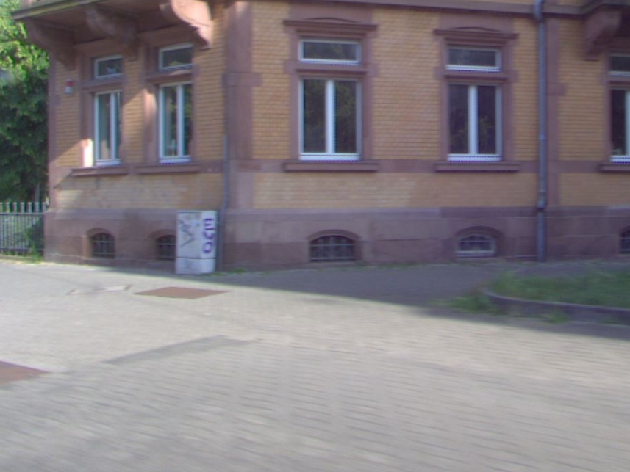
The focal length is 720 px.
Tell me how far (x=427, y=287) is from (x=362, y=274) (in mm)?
2090

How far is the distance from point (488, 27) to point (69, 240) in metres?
9.35

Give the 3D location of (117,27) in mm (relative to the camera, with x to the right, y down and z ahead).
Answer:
(-3537, -3694, 13937)

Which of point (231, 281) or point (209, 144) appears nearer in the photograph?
point (231, 281)

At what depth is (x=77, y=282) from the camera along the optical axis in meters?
12.3

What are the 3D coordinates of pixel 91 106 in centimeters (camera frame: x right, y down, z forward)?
(-441, -255, 1557)

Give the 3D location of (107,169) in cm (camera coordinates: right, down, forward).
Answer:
(-391, -126, 1495)

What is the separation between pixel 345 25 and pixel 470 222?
411cm

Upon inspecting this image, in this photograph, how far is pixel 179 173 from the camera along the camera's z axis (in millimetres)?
13721

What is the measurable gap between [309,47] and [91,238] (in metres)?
5.95

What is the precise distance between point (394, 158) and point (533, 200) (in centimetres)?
280

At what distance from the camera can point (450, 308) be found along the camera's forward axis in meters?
8.15

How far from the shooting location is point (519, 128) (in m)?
13.2

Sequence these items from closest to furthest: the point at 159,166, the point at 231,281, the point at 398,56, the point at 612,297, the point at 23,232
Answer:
the point at 612,297 → the point at 231,281 → the point at 398,56 → the point at 159,166 → the point at 23,232

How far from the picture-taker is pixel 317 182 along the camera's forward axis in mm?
12887

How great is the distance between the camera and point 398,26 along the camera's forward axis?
506 inches

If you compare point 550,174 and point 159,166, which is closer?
point 550,174

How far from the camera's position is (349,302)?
896 centimetres

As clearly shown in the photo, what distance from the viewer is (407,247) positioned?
42.7 ft

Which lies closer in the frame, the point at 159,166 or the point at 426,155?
the point at 426,155

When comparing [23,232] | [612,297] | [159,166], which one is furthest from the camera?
[23,232]

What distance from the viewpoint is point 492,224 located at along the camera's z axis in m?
13.1

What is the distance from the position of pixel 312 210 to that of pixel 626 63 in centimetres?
823
